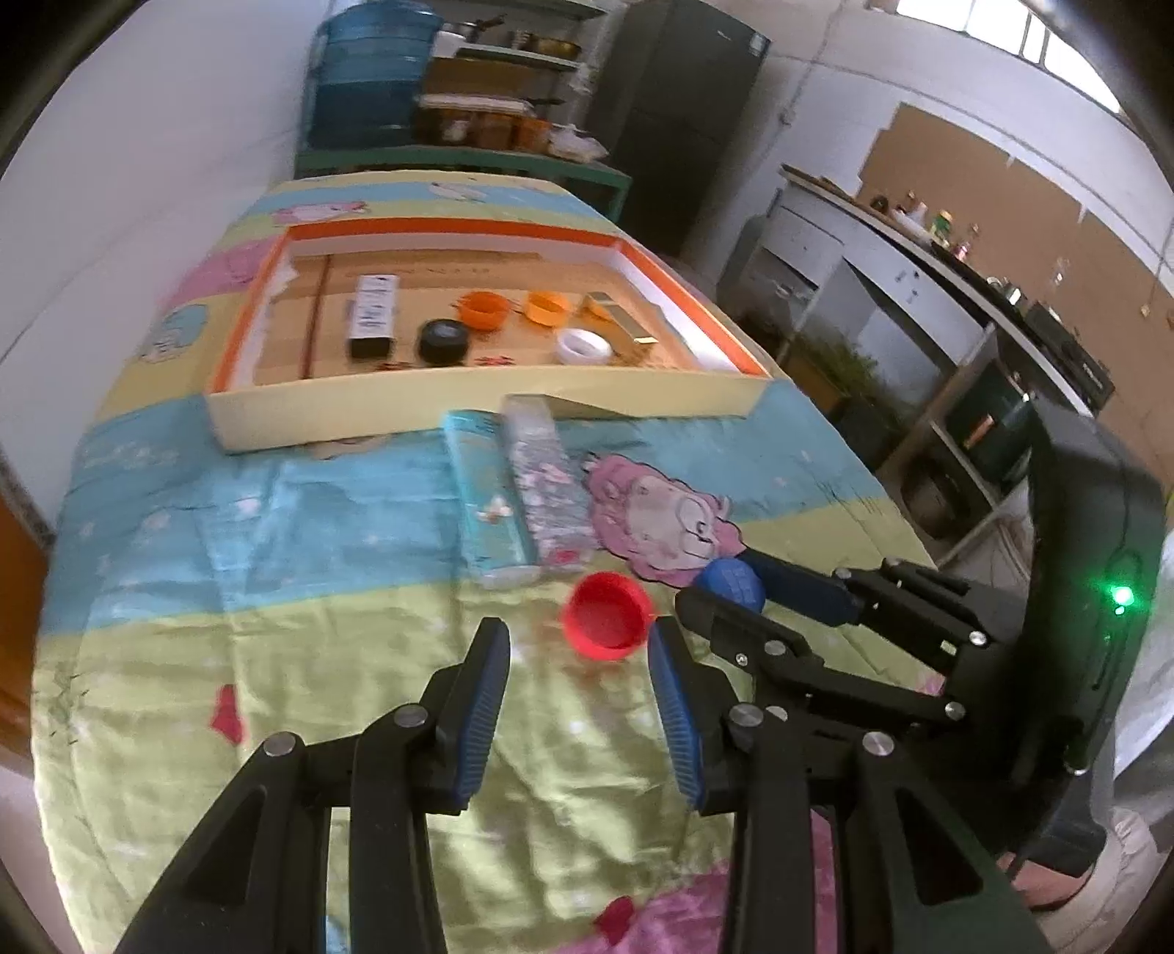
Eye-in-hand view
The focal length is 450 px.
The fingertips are 2.1 centimeters off the table.
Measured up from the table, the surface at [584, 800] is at 0.0 centimeters.
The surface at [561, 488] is 1.7 centimeters above the table.
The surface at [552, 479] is 1.7 centimeters above the table.
